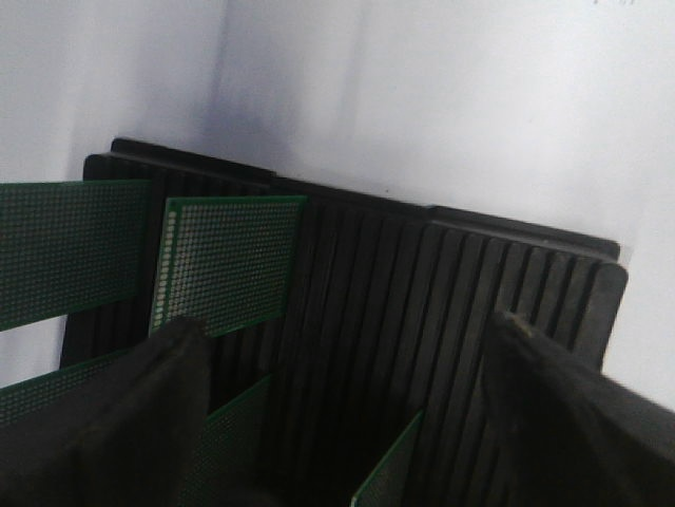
Compare the depth of the black slotted rack at (422, 306) and the point at (16, 120); which is closer to the camera?
=> black slotted rack at (422, 306)
In this picture, how far from the camera is the point at (254, 116)? Use inches. Just the number.
=> 11
Find the distance between the point at (222, 327) and the camera. Use inches. Just the number.
=> 9
Is distance camera to the point at (193, 160) smaller than 20 inches?
=> yes
